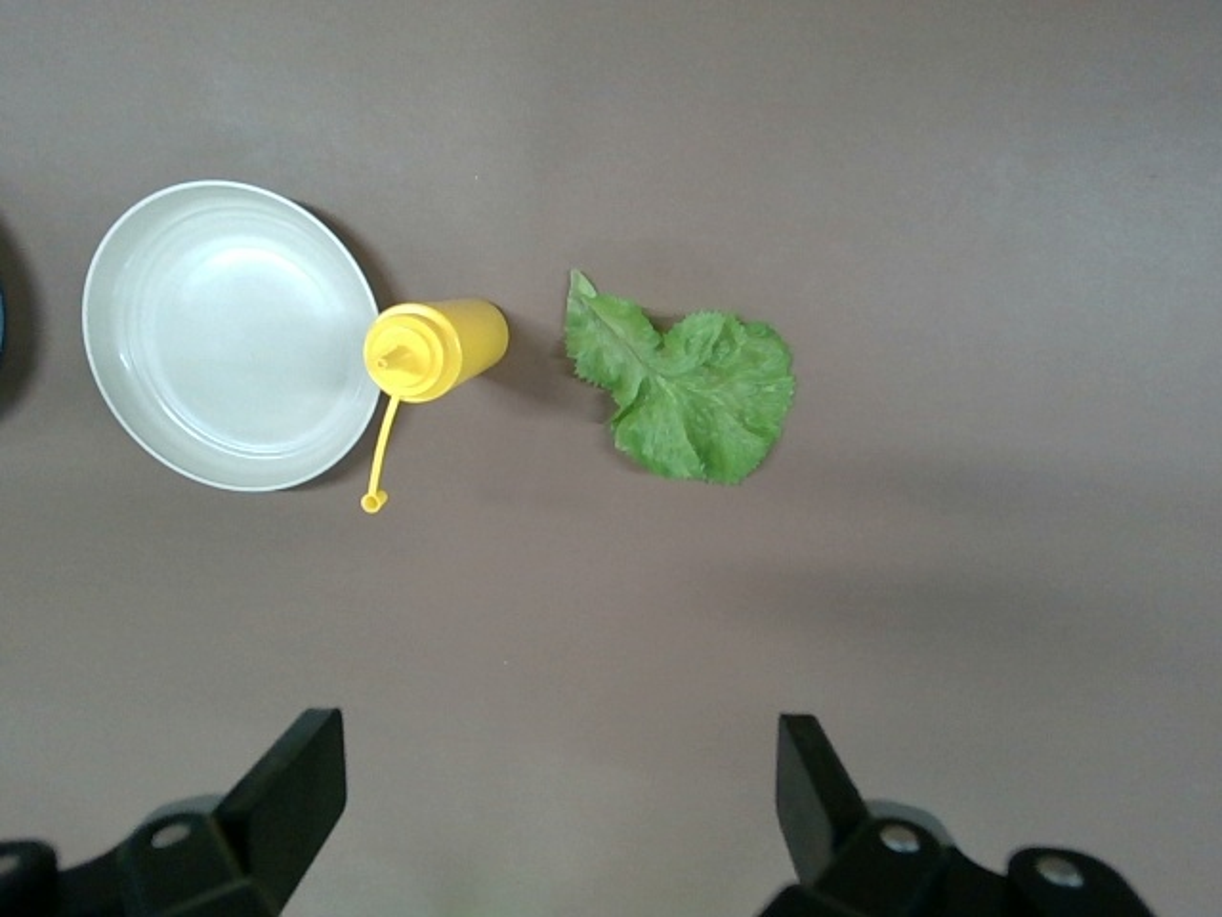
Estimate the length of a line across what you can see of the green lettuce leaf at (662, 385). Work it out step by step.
Actual size: about 14.2 cm
Edge pixels: (573, 361), (783, 419)
Size in the image = sqrt((783 - 573)^2 + (419 - 361)^2) = 218 px
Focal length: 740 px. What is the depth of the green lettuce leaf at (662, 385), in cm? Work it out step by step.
Distance from the camera = focal length * actual size / size in the image = 740 * 14.2 / 218 = 48.2 cm
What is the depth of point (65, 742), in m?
0.58
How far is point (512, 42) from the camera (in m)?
0.44
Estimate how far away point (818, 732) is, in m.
0.13
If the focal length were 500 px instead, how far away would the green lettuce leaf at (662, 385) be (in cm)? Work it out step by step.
Distance from the camera = focal length * actual size / size in the image = 500 * 14.2 / 218 = 32.6 cm
